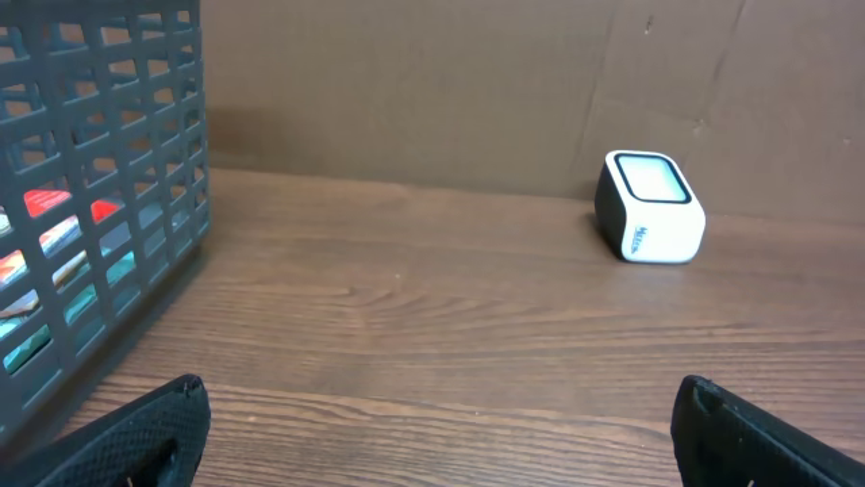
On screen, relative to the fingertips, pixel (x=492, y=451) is lower.
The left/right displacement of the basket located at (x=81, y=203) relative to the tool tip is 7.6 inches to the left.
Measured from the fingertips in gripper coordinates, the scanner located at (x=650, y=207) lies 9.1 inches to the right, 3.8 inches down and 14.4 inches forward.
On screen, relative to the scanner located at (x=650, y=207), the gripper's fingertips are lower.
